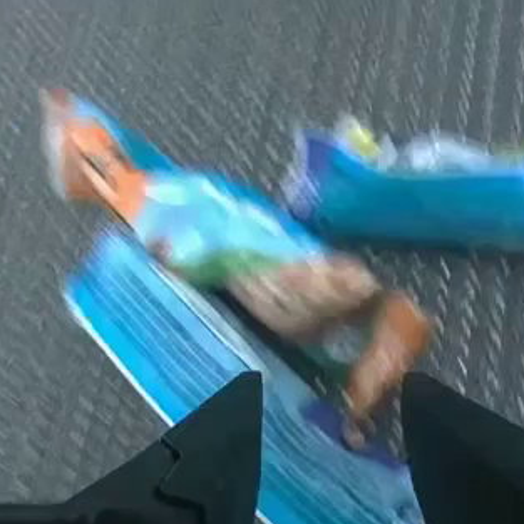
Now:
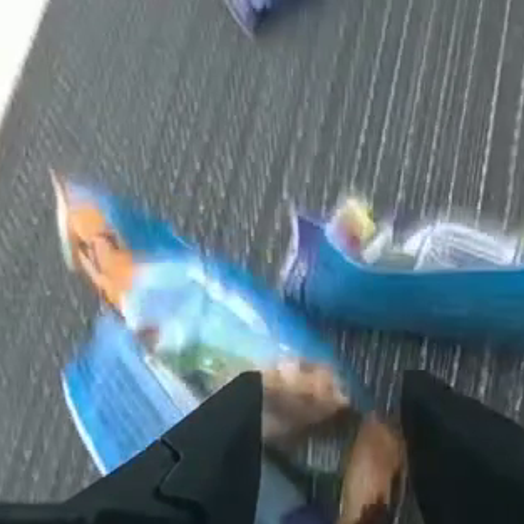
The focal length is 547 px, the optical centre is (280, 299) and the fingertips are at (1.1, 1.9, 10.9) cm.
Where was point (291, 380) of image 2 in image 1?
[320, 276]
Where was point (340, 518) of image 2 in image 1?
[351, 405]
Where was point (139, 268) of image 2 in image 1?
[151, 185]
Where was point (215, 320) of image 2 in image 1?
[234, 231]
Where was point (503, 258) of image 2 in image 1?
[501, 164]
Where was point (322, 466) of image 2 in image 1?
[339, 354]
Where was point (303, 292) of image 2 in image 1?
[314, 205]
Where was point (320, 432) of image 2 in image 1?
[340, 323]
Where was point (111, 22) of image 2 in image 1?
out of view
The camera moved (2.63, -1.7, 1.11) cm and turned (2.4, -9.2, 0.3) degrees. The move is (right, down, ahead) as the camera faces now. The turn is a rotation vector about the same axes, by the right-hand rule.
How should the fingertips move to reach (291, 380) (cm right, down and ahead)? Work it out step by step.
Match in image 1: (320, 276)
Lens distortion: small
With the camera's turn undone = (320, 276) rotated by (-2.4, 9.2, -0.3) degrees = (410, 298)
Parallax in x = 410 - 291 = 119 px
Pixels from centre = 410 - 280 = 130 px
Depth = (focal length * move right - pixels from centre * move ahead) / parallax = (547 * 2.63 - 130 * 1.11) / 119 = (1438.61 - 144.3) / 119 = 1294.31 / 119 = 10.9 cm
Right of the camera = (x - centre x) * depth / focal length = (291 - 280) * 10.9 / 547 = 0.2 cm
Down from the camera = (y - centre y) * depth / focal length = (380 - 299) * 10.9 / 547 = 1.6 cm
From the fingertips = (right, down, depth) - fingertips = (0.2, 1.6, 10.9) - (1.1, 1.9, 10.9) = (-0.9, -0.3, 0.0) cm
Between the fingers? yes
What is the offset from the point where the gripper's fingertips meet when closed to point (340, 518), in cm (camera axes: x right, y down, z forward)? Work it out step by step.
Match in image 1: (351, 405)
Lens distortion: small
With the camera's turn undone = (351, 405) rotated by (-2.4, 9.2, -0.3) degrees = (445, 433)
Parallax in x = 445 - 340 = 105 px
Pixels from centre = 445 - 280 = 165 px
Depth = (focal length * move right - pixels from centre * move ahead) / parallax = (547 * 2.63 - 165 * 1.11) / 105 = (1438.61 - 183.15) / 105 = 1255.46 / 105 = 12.0 cm
Right of the camera = (x - centre x) * depth / focal length = (340 - 280) * 12.0 / 547 = 1.3 cm
Down from the camera = (y - centre y) * depth / focal length = (518 - 299) * 12.0 / 547 = 4.8 cm
From the fingertips = (right, down, depth) - fingertips = (1.3, 4.8, 12.0) - (1.1, 1.9, 10.9) = (0.2, 2.9, 1.1) cm
Between the fingers? no
